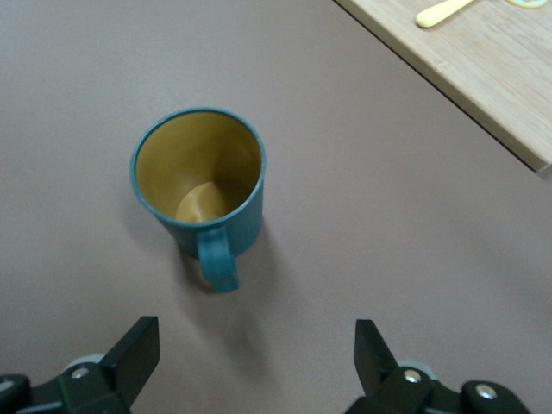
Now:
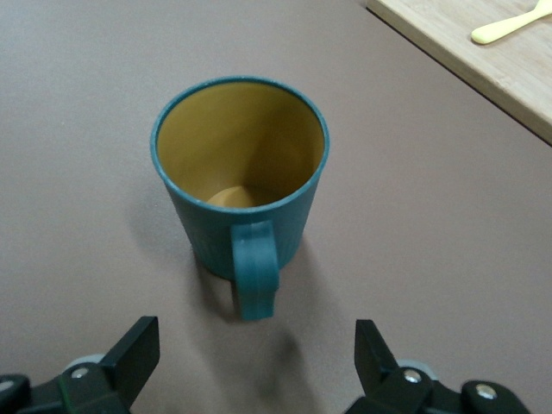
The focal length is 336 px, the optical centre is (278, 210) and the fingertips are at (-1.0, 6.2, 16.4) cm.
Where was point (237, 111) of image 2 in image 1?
[197, 132]
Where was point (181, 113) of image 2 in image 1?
[153, 141]
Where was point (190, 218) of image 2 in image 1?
[166, 227]
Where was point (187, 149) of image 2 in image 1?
[161, 165]
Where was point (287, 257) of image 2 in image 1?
[250, 240]
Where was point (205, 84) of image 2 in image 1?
[169, 117]
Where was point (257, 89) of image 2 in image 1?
[210, 116]
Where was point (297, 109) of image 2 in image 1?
[242, 130]
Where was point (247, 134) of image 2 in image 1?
[208, 146]
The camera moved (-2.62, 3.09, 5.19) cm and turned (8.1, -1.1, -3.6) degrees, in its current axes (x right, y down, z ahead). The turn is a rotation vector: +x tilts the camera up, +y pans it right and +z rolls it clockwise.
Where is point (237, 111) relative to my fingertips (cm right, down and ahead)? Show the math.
Match in image 1: (197, 132)
Lens distortion: small
Corrected for the turn = (197, 132) rotated by (-8.1, 1.1, 3.6) degrees = (209, 176)
Parallax in y = 176 − 111 = 65 px
Pixels from centre = 176 − 210 = -34 px
Depth = (focal length × move down − pixels from centre × move ahead) / parallax = (336 × 3.09 − (-34) × 5.19) / 65 = (1038.24 − (-176.46)) / 65 = 1214.7 / 65 = 18.7 cm
Right of the camera = (x − centre x) × depth / focal length = (237 − 278) × 18.7 / 336 = -2.3 cm
Down from the camera = (y − centre y) × depth / focal length = (111 − 210) × 18.7 / 336 = -5.5 cm
From the fingertips = (right, down, depth) − fingertips = (-2.3, -5.5, 18.7) − (-1.0, 6.2, 16.4) = (-1.3, -11.7, 2.3) cm
Between the fingers? no
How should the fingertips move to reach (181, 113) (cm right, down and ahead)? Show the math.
Match in image 1: (153, 141)
Lens distortion: small
Corrected for the turn = (153, 141) rotated by (-8.1, 1.1, 3.6) degrees = (166, 182)
Parallax in y = 182 − 113 = 69 px
Pixels from centre = 182 − 210 = -28 px
Depth = (focal length × move down − pixels from centre × move ahead) / parallax = (336 × 3.09 − (-28) × 5.19) / 69 = (1038.24 − (-145.32)) / 69 = 1183.56 / 69 = 17.2 cm
Right of the camera = (x − centre x) × depth / focal length = (181 − 278) × 17.2 / 336 = -5.0 cm
Down from the camera = (y − centre y) × depth / focal length = (113 − 210) × 17.2 / 336 = -5.0 cm
From the fingertips = (right, down, depth) − fingertips = (-5.0, -5.0, 17.2) − (-1.0, 6.2, 16.4) = (-4.0, -11.2, 0.8) cm
Between the fingers? no
